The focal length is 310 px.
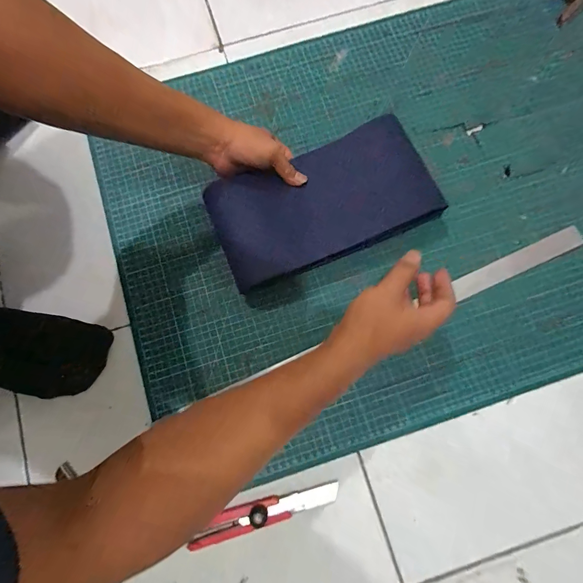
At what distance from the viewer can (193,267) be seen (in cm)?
43.5

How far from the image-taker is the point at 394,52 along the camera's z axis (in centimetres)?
49.9

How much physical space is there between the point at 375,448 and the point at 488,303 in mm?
243

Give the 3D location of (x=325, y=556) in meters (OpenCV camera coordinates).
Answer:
(0.040, 0.315, 0.371)

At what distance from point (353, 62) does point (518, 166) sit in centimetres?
29.8

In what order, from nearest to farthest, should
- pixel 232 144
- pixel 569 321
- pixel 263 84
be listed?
pixel 232 144 < pixel 569 321 < pixel 263 84

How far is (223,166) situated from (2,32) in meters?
0.203

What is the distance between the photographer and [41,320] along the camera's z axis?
1.307 feet

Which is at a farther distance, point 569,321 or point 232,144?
point 569,321

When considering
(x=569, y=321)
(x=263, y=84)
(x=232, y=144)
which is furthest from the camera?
(x=263, y=84)

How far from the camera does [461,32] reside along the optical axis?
0.503 metres

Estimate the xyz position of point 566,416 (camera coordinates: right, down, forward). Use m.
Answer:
(0.347, 0.158, 0.396)

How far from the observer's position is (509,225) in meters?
0.442

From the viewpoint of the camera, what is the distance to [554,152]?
46.5cm

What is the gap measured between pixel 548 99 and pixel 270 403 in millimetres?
608

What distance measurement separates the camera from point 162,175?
1.517ft

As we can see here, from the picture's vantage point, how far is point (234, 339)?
41.5 centimetres

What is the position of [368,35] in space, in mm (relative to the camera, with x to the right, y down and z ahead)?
(125, -415, 507)

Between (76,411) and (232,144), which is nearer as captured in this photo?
(232,144)

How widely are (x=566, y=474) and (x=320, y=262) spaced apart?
1.297 feet

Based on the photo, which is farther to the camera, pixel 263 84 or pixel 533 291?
pixel 263 84

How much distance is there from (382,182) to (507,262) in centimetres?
20.3

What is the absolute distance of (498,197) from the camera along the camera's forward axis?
451 millimetres
